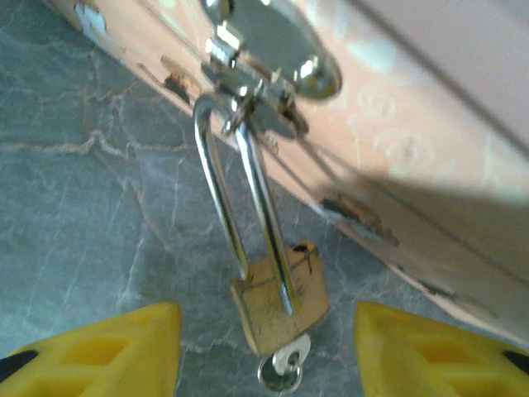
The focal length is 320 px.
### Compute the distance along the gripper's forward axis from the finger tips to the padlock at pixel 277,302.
Around 0.6 cm forward.

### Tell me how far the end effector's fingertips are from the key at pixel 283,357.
I'd put it at 2.6 cm.

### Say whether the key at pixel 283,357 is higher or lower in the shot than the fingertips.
In the shot, the key at pixel 283,357 appears lower than the fingertips.

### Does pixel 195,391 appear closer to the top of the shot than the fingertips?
No.

